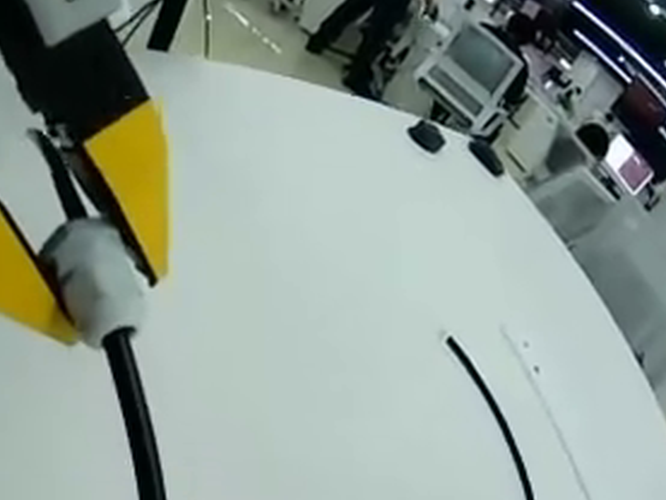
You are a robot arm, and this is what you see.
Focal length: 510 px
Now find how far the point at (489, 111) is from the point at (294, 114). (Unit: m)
2.43 m
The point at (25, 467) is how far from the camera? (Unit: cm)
18 cm
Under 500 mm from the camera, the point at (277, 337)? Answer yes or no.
yes
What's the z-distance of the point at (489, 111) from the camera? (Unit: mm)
2779 mm
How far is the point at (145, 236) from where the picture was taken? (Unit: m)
0.12 m
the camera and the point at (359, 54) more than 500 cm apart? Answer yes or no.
no
